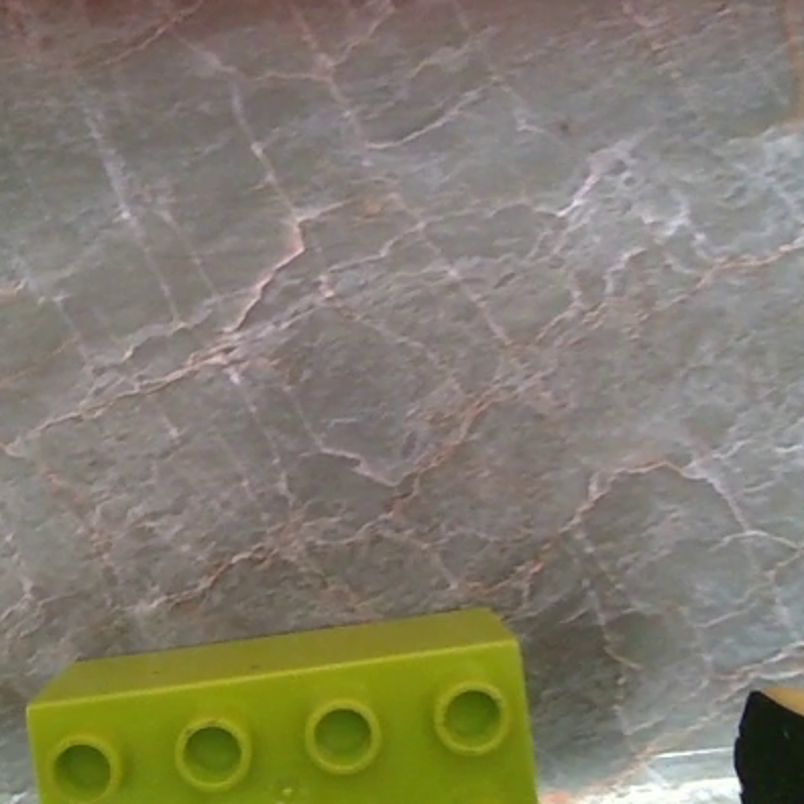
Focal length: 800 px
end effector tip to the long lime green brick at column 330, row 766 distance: 0.5 cm
